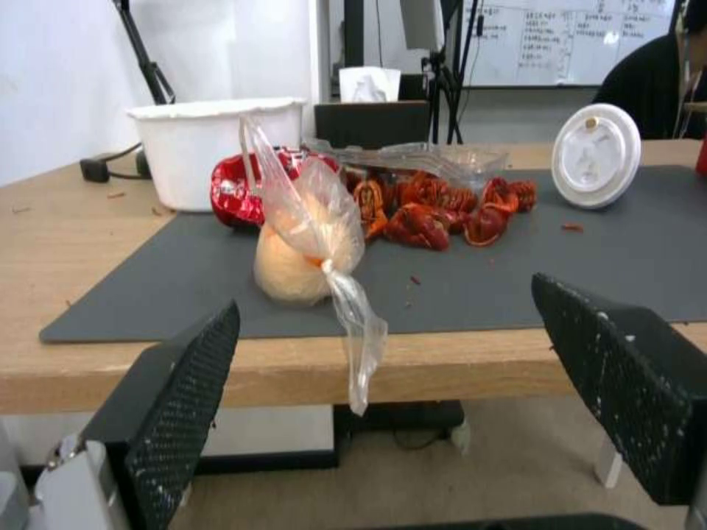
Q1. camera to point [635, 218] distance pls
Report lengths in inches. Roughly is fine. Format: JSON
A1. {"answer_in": 16}

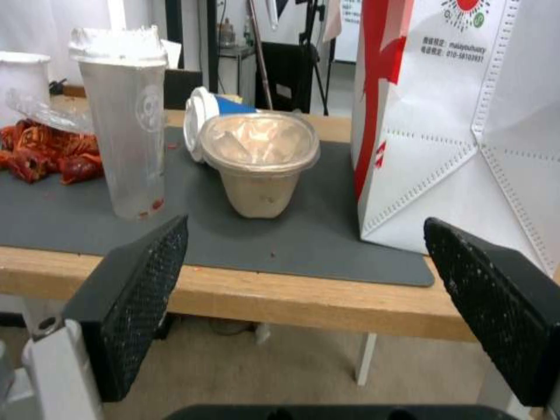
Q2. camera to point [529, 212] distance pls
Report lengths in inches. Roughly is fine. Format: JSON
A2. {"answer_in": 11}

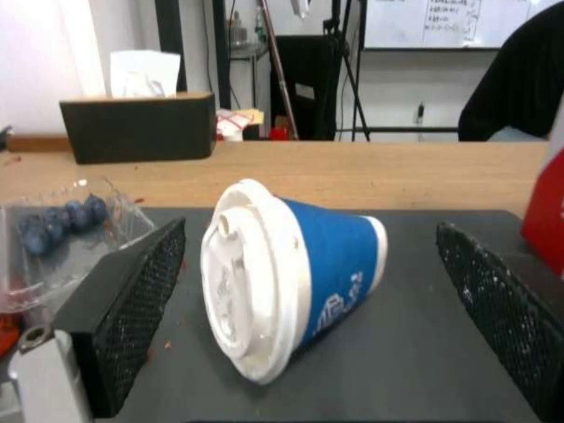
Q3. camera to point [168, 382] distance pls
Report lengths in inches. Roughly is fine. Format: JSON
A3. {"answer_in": 8}

